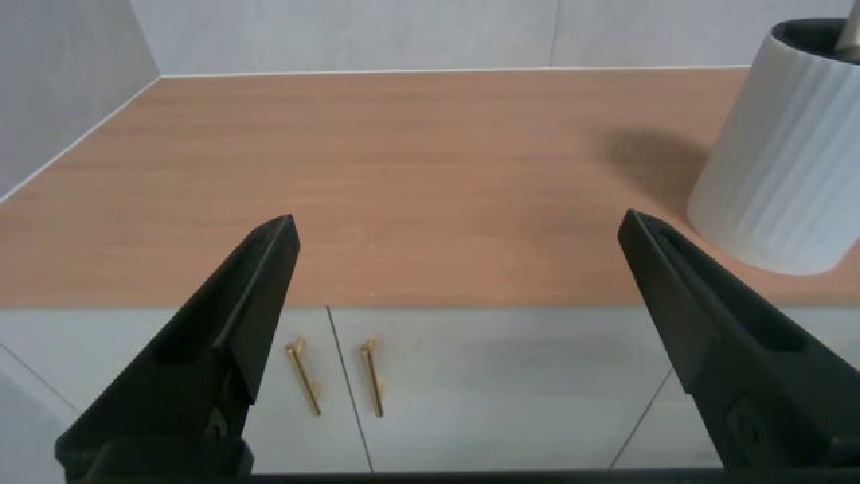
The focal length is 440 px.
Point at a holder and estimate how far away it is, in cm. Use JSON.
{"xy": [793, 148], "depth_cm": 37.3}
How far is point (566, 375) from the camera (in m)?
0.538
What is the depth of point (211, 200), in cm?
53.9
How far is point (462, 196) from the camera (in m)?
0.535
